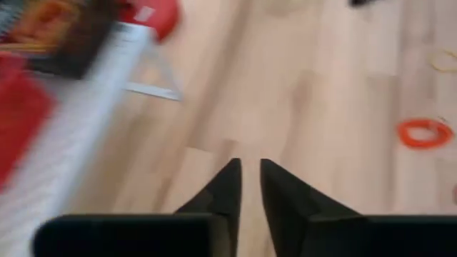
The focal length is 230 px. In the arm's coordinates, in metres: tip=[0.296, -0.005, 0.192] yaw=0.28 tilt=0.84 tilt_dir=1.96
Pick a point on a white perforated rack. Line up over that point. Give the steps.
White perforated rack: pixel (36, 195)
Spot straight below the gripper: (259, 220)
Offset right in the picture ≈ -0.174 m
Offset up in the picture ≈ 0.005 m
Picture right, in the arm's axes = (cos(yaw), sin(yaw)) = (cos(0.28), sin(0.28)) = (0.961, 0.276)
Picture up, in the arm's axes = (-sin(yaw), cos(yaw)) = (-0.276, 0.961)
Move = offset right · picture right + offset up · picture up = -0.174 · (0.961, 0.276) + 0.005 · (-0.276, 0.961) = (-0.169, -0.043) m
Goal = tip + move = (0.296, -0.005) + (-0.169, -0.043) = (0.127, -0.048) m
Length of the move = √((-0.169)² + (-0.043)²) = 0.174 m
Lined up before the move (within 0.02 m)? 0.174 ≥ 0.02, so no
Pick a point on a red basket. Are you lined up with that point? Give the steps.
Red basket: pixel (26, 102)
Spot straight below the gripper: (259, 220)
Offset right in the picture ≈ -0.175 m
Offset up in the picture ≈ 0.070 m
Picture right, in the arm's axes = (cos(yaw), sin(yaw)) = (cos(0.28), sin(0.28)) = (0.961, 0.276)
Picture up, in the arm's axes = (-sin(yaw), cos(yaw)) = (-0.276, 0.961)
Move = offset right · picture right + offset up · picture up = -0.175 · (0.961, 0.276) + 0.070 · (-0.276, 0.961) = (-0.187, 0.019) m
Goal = tip + move = (0.296, -0.005) + (-0.187, 0.019) = (0.109, 0.014) m
Length of the move = √((-0.187)² + 0.019²) = 0.188 m
Lined up (within 0.02 m)? 0.188 ≥ 0.02, so no
